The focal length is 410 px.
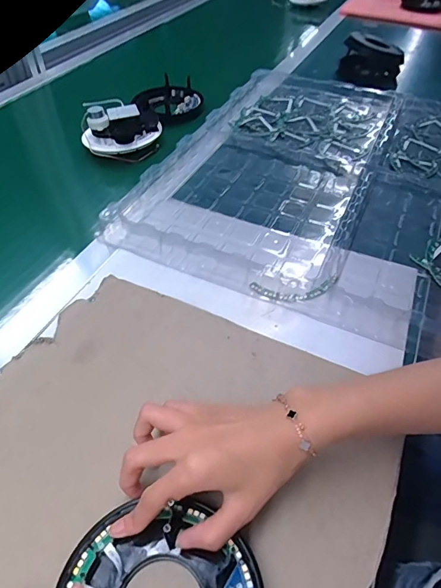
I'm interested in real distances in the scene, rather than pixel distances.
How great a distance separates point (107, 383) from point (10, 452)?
92 millimetres

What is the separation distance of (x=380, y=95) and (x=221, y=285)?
1.690ft

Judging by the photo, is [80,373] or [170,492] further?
[80,373]

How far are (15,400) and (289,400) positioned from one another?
9.55 inches

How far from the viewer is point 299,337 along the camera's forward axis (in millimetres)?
413

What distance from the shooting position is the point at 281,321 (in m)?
0.425

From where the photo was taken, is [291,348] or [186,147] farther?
[186,147]

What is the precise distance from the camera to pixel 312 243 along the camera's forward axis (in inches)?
19.80

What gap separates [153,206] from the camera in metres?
0.559

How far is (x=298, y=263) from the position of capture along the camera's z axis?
47.7 centimetres

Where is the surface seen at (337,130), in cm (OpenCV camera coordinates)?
(19.4, -27.1, 68.1)

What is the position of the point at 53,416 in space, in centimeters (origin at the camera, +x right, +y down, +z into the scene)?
(-14.5, 10.6, 35.5)

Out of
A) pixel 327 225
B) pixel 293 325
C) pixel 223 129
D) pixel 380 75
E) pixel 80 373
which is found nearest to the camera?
pixel 80 373

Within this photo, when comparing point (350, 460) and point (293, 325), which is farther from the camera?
point (293, 325)

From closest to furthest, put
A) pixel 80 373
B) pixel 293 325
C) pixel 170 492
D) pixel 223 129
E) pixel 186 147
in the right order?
pixel 170 492, pixel 80 373, pixel 293 325, pixel 186 147, pixel 223 129

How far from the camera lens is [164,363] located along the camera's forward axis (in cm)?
39.1

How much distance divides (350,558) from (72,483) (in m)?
0.211

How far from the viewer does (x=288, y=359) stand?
39.8 cm

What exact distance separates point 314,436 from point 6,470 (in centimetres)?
24.1

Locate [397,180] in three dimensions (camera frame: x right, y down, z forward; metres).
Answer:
(0.252, -0.161, 0.582)

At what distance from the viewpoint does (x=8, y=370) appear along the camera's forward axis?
0.381 metres

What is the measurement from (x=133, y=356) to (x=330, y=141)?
1.582 ft

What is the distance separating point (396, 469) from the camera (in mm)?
320
